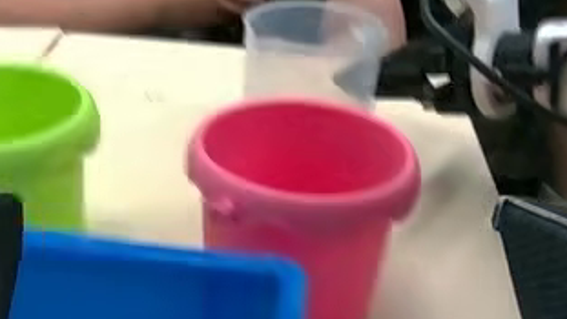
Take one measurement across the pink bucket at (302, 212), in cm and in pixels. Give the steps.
Physical size ≈ 10.2 cm
Edges: (189, 165), (385, 248)
Size in the image = √((385 − 189)² + (248 − 165)²) = 213 px
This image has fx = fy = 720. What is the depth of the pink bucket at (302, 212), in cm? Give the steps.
Distance from the camera = focal length × physical size / size in the image = 720 × 10.2 / 213 = 34.5 cm
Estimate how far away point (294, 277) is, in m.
0.29
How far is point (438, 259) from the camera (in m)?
0.44
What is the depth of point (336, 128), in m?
0.41
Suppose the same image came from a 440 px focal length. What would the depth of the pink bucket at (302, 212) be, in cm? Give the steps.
Distance from the camera = focal length × physical size / size in the image = 440 × 10.2 / 213 = 21.1 cm
